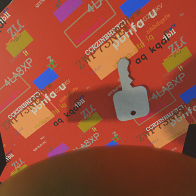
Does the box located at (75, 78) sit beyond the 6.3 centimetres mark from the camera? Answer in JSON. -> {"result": true}
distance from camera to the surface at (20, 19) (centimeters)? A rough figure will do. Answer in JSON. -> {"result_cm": 11}
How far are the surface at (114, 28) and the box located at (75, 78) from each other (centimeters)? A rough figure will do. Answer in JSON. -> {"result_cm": 4}
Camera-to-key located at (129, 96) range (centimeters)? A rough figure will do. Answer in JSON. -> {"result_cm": 13}
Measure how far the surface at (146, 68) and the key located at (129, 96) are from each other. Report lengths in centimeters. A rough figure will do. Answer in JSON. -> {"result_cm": 2}
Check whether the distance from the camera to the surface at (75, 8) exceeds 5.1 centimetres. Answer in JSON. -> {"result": true}
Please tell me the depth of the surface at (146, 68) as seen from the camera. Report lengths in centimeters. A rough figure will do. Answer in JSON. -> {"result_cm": 13}
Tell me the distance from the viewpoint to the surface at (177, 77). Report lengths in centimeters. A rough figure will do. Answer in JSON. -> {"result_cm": 14}
